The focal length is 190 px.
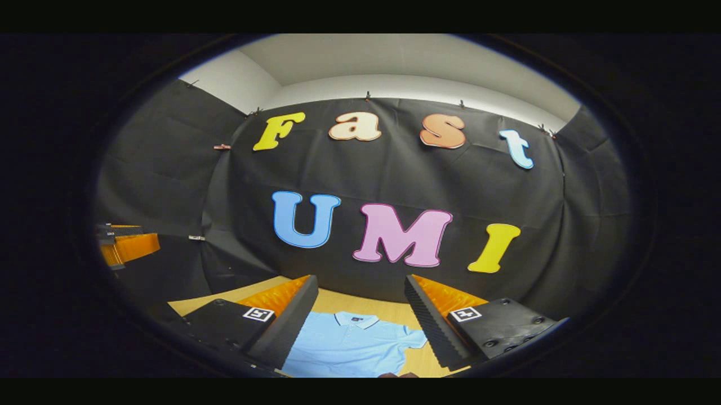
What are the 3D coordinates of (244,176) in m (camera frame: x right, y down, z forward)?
(-0.616, -0.183, 0.791)

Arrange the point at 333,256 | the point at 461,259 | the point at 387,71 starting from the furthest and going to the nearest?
the point at 387,71
the point at 333,256
the point at 461,259

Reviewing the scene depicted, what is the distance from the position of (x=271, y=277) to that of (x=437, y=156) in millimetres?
1095

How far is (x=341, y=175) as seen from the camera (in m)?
0.74

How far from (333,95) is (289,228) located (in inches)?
39.97

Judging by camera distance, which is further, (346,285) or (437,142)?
(346,285)

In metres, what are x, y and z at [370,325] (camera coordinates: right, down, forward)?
(0.041, 0.582, 0.618)

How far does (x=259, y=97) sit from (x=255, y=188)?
0.82 meters

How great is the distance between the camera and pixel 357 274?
772mm

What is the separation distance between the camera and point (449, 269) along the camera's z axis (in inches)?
26.22

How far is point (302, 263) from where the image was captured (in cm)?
81.5

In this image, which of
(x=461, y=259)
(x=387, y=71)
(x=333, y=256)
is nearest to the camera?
(x=461, y=259)

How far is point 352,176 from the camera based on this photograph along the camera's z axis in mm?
729

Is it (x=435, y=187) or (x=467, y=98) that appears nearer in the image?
(x=435, y=187)

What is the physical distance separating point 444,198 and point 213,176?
1.14 metres

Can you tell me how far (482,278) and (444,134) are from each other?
0.76 meters

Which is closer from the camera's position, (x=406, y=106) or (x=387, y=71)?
(x=406, y=106)

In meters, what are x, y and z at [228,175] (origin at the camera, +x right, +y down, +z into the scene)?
(-0.711, -0.194, 0.764)

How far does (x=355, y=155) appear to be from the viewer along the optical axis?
2.390 ft

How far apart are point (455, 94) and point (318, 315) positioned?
68.98 inches

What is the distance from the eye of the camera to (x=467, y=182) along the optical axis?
62.3cm

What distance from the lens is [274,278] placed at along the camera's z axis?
883 mm

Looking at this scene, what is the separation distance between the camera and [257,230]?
0.79m
